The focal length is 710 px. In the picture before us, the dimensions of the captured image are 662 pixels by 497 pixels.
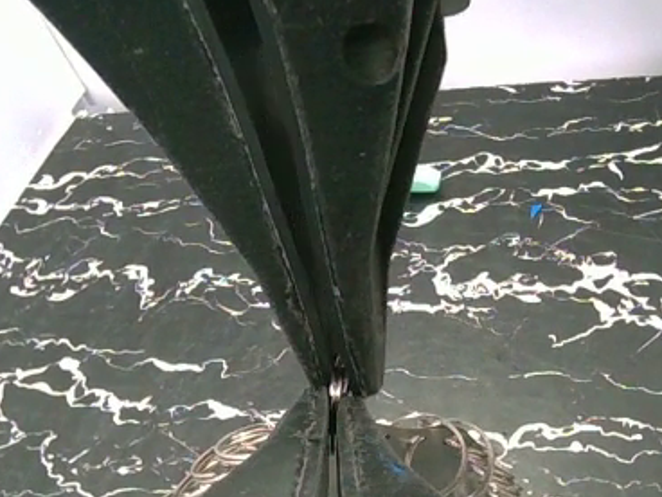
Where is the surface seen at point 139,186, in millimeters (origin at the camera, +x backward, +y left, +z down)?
(-754, 201, -64)

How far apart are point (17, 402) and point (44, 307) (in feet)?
0.347

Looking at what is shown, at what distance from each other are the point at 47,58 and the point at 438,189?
515 mm

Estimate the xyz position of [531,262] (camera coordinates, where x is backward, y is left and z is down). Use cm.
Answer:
(-55.0, -15.7, 1.1)

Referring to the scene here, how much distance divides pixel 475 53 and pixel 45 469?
54.5 cm

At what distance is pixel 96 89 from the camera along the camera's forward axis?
90.9 centimetres

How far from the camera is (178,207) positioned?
710 millimetres

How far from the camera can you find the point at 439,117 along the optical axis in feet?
2.305

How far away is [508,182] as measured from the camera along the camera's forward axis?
616mm

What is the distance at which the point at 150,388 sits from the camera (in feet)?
1.837

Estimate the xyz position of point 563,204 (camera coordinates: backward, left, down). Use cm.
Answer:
(-58.3, -19.2, -3.6)

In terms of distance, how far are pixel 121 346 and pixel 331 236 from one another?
0.520m

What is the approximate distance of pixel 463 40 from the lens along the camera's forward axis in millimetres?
712

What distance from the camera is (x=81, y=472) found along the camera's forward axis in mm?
520

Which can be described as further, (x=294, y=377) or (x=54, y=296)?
(x=54, y=296)

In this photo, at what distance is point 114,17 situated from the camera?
9.2 cm

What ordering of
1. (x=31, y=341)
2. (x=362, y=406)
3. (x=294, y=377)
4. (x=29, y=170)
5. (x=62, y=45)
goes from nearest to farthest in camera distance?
(x=362, y=406), (x=294, y=377), (x=31, y=341), (x=29, y=170), (x=62, y=45)

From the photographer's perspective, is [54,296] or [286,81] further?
[54,296]

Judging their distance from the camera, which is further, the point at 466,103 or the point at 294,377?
the point at 466,103

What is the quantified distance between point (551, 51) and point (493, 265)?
261mm

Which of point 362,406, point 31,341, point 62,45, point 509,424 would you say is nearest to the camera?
point 362,406

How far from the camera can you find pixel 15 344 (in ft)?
2.084
